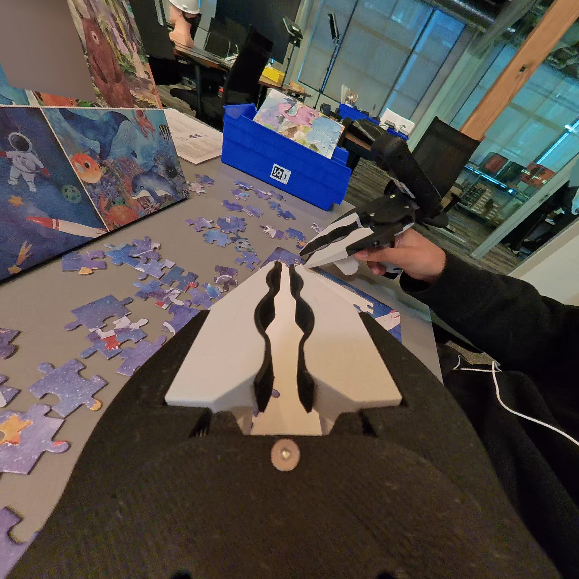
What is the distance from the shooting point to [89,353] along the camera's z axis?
17.9 cm

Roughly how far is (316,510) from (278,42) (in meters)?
6.147

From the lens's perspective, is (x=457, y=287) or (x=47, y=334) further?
(x=457, y=287)

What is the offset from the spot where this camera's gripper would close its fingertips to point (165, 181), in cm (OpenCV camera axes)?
(-17.0, -13.4, 18.0)

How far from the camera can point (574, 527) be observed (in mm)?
183

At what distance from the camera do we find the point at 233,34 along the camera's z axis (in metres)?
2.998

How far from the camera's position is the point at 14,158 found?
190mm

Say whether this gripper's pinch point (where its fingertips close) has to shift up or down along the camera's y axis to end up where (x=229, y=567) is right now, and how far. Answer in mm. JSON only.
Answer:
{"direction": "down", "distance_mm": 57}

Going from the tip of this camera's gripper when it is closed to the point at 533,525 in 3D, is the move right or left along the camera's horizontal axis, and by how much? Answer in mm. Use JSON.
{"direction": "right", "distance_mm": 199}

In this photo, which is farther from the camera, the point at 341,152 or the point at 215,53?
the point at 215,53

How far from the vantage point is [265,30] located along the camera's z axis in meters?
4.290

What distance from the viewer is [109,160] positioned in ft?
0.855

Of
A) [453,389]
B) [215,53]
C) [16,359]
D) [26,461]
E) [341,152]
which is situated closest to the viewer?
[26,461]

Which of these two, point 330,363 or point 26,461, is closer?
point 330,363

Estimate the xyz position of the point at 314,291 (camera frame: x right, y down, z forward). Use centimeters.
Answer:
(1.1, 0.1, 10.8)

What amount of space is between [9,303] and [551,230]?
533.6 cm

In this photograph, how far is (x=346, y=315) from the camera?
94 mm

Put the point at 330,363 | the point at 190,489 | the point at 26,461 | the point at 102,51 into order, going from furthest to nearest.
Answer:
the point at 102,51, the point at 26,461, the point at 330,363, the point at 190,489

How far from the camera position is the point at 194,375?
71mm

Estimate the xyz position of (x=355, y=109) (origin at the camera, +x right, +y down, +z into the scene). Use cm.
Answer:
(57.8, -156.3, 211.1)

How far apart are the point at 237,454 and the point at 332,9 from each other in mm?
7560

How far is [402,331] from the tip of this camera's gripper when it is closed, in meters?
0.266

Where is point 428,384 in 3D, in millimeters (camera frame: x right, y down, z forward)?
(39, 27, 69)

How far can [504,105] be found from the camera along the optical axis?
202.5 cm

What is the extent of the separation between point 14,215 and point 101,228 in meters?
0.067

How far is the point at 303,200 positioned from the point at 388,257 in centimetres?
30.1

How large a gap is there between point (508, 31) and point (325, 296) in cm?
617.9
